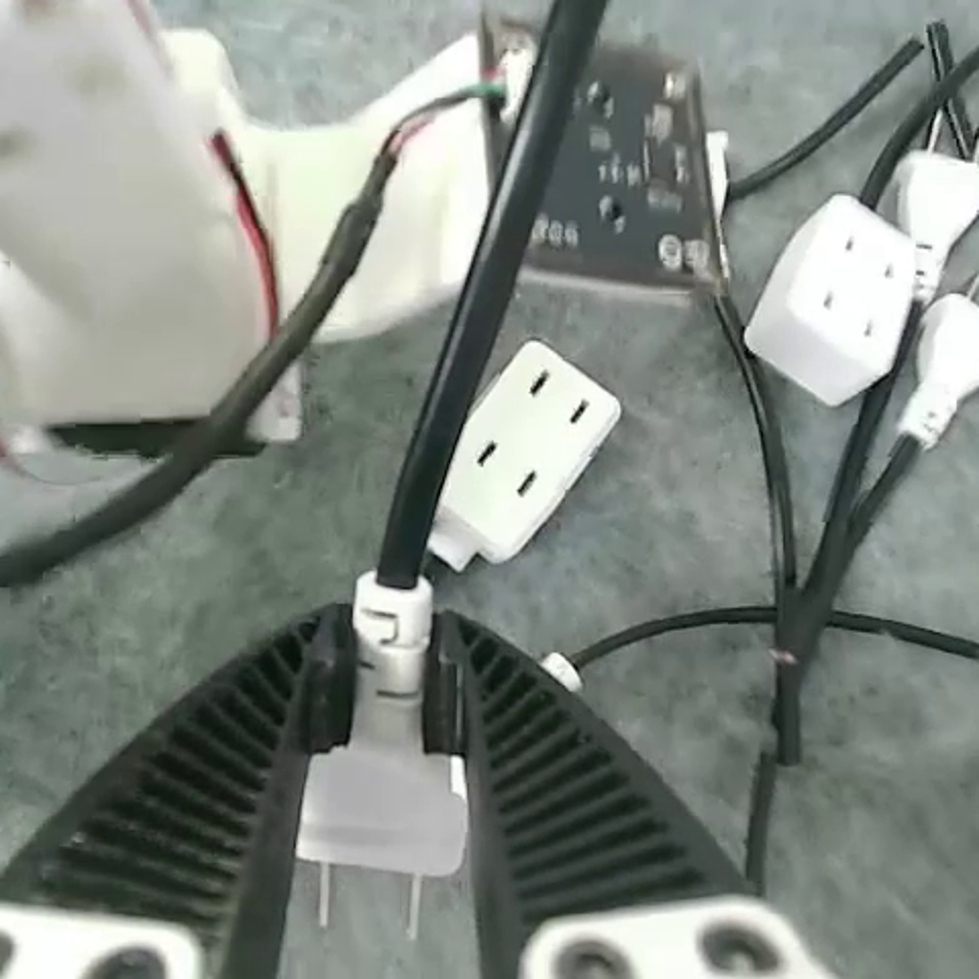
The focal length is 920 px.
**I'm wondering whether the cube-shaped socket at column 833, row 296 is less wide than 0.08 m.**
Yes.

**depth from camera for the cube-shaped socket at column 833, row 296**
0.226 m from the camera.

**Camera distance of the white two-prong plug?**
0.131 m from the camera.

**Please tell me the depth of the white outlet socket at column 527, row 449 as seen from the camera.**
Maybe 0.219 m.

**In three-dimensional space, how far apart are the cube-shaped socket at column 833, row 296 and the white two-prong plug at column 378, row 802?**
They're about 0.168 m apart.

